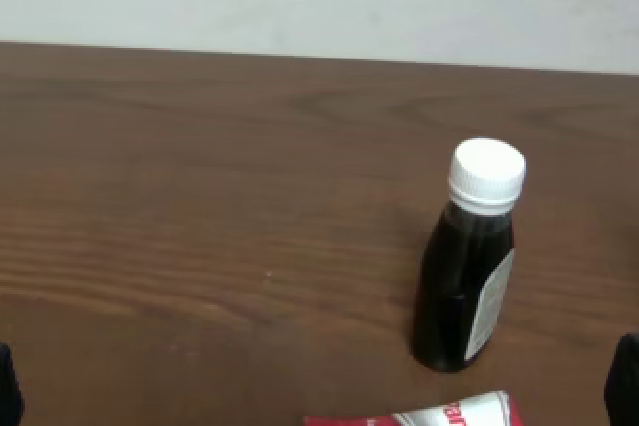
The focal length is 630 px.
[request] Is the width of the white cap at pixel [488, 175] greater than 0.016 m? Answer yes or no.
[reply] Yes
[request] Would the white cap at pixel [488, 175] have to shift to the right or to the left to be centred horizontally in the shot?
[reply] Left
